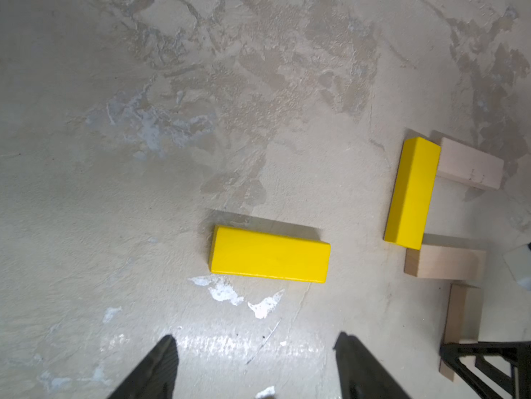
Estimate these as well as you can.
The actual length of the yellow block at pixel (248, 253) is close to 9.1 centimeters.
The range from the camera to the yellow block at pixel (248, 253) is 17.1 centimeters.
